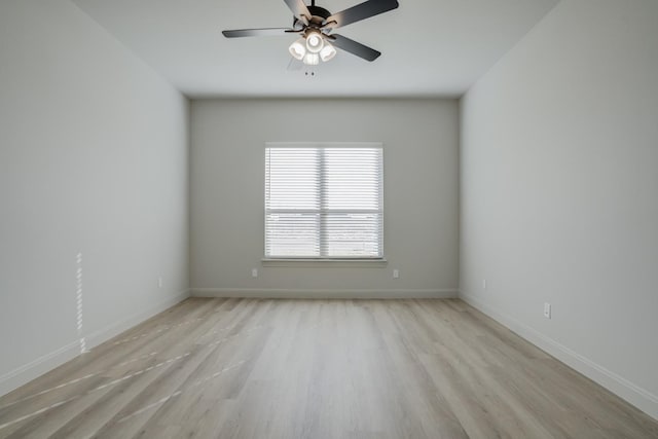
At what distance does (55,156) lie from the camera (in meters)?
2.89

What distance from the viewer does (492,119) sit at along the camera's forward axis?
436 cm

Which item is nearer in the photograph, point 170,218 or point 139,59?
point 139,59

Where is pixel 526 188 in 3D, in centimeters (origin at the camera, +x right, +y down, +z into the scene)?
(188, -29, 362)

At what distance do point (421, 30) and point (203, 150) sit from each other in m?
3.42

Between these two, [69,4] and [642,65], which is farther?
[69,4]

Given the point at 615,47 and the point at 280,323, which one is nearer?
the point at 615,47

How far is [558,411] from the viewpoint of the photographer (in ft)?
7.20

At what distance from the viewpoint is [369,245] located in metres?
5.49

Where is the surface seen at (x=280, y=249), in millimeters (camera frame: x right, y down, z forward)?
(-705, 430, 5500)

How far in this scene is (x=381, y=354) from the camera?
10.4ft

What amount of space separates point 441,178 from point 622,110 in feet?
9.97

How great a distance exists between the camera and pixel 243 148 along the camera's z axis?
5.50m

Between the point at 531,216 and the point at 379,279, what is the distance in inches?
94.1

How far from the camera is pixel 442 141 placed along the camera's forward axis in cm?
548

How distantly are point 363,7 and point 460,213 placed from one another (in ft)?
12.1

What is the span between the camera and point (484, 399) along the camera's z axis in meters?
2.35

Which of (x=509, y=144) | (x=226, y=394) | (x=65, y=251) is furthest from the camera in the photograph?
(x=509, y=144)

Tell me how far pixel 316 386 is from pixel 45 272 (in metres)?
2.13

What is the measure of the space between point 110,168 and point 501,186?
3976 mm

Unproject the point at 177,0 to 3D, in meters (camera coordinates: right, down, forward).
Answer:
(-1.21, -1.74, 3.04)

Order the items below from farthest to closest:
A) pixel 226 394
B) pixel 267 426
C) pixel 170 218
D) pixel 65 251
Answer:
pixel 170 218 > pixel 65 251 > pixel 226 394 > pixel 267 426

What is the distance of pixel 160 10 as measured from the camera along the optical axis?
319 centimetres
